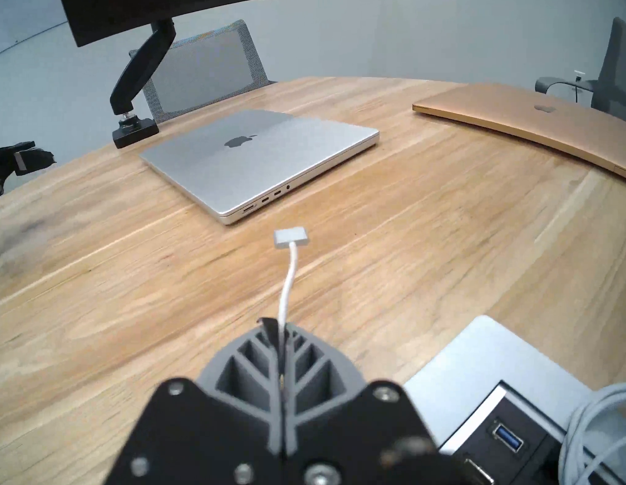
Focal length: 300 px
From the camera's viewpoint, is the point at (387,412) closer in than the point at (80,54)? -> Yes
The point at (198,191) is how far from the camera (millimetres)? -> Roughly 300mm from the viewpoint.
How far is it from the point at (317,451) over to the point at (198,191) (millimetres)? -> I'd say 288mm.
